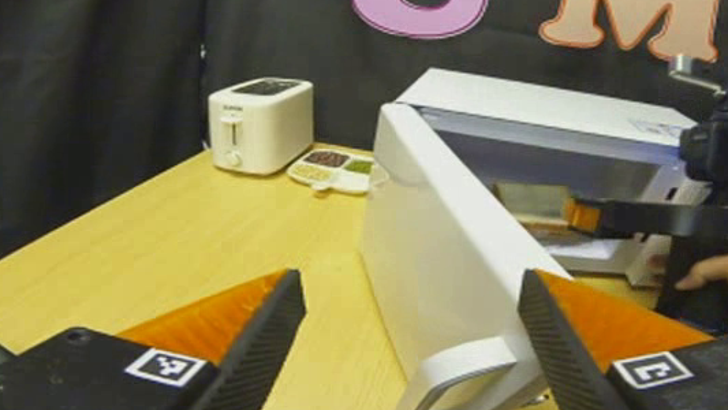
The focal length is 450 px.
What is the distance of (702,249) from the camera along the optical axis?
236 mm

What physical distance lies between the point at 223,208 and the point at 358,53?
403 millimetres

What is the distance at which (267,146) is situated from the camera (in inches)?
26.92

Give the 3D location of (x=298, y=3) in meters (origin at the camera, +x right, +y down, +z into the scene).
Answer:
(-0.135, -0.423, 0.736)

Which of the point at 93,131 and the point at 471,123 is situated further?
the point at 93,131

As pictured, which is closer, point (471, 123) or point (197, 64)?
point (471, 123)

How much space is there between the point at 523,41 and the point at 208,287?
25.50 inches

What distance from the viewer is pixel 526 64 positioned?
682 mm

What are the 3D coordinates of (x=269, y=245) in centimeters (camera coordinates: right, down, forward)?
(-12.0, 6.1, 55.1)

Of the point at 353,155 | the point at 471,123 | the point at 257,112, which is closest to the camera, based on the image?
the point at 471,123

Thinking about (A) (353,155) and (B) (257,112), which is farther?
(A) (353,155)

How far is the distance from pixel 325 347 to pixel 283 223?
0.254 metres

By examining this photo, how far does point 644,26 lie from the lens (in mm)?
584

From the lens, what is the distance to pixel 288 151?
0.758m

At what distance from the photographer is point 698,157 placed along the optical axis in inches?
9.79

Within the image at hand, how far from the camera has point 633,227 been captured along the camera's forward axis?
0.852ft

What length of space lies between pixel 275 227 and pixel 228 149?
0.196m

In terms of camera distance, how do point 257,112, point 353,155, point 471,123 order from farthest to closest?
point 353,155 → point 257,112 → point 471,123

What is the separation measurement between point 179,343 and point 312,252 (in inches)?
17.50

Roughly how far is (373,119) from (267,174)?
24.7 cm

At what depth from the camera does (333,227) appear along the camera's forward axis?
609 millimetres

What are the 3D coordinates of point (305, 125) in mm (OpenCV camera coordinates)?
(-113, -167, 805)

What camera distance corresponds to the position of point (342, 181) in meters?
0.726
